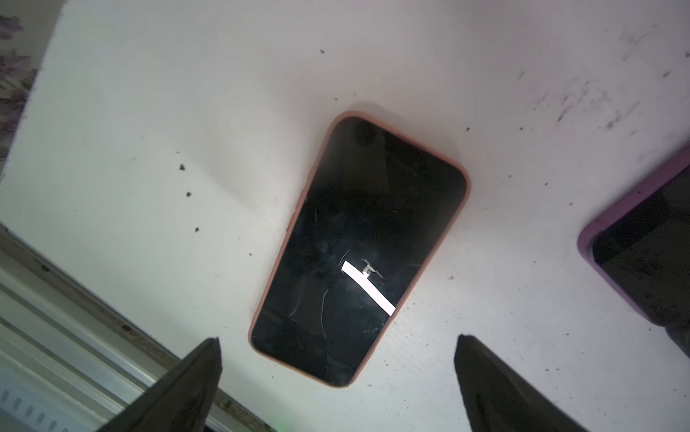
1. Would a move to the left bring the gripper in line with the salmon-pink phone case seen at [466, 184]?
No.
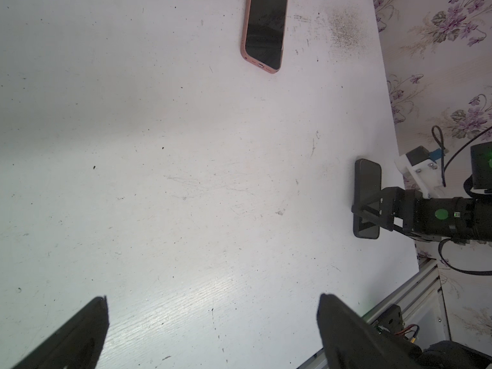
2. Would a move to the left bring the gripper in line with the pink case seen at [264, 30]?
No.
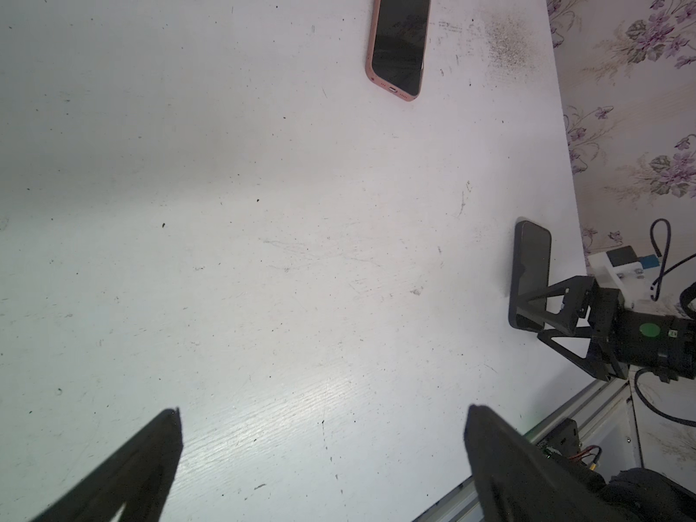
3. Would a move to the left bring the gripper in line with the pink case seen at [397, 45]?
No.
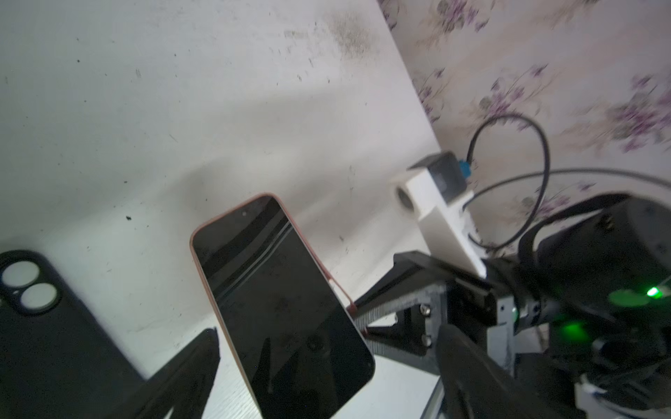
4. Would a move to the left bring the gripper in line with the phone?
Yes.
